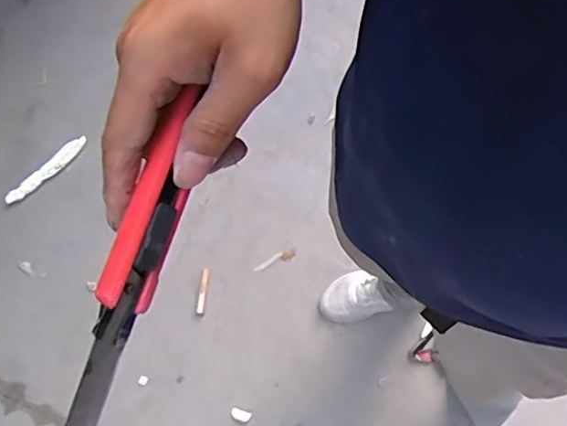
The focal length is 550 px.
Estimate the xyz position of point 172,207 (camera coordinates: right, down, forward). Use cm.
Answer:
(-5.4, -0.3, 27.3)

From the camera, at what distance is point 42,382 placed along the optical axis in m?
1.41

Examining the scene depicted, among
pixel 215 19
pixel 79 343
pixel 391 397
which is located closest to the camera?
pixel 215 19

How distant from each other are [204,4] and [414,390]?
4.018 feet

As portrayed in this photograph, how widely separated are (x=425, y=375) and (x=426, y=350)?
5.5 centimetres

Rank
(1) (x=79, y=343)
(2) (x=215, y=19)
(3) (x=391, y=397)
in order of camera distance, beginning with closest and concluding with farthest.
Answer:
1. (2) (x=215, y=19)
2. (3) (x=391, y=397)
3. (1) (x=79, y=343)

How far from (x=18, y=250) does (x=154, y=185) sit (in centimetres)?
138.3

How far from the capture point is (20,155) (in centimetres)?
166.6

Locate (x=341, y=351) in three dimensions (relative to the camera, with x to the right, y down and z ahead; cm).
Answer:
(14.0, 32.2, 133.4)

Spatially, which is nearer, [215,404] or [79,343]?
[215,404]

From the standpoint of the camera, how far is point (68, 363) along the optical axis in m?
1.43

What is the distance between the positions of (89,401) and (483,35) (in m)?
0.24

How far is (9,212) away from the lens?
59.52 inches

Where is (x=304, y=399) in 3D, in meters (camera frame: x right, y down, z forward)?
(0.051, 0.426, 1.321)

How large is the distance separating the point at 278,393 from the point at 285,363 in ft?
0.22

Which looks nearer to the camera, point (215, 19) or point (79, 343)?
point (215, 19)

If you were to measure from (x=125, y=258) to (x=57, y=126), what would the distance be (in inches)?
58.89

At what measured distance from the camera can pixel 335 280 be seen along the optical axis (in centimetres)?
138.7

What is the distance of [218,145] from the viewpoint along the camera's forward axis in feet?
0.86

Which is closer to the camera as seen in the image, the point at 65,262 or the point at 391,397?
the point at 391,397

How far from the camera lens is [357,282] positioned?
4.350 feet

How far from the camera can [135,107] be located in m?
0.24

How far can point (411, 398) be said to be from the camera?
1.30 meters
